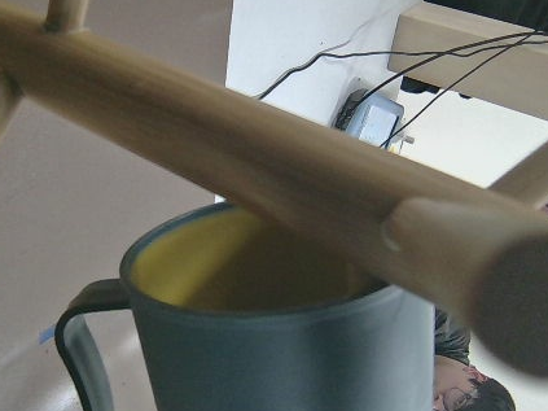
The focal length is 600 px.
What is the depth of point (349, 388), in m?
0.129
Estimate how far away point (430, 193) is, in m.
0.112
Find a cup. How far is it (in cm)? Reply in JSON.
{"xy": [289, 362], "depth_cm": 12.5}
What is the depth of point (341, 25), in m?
0.814
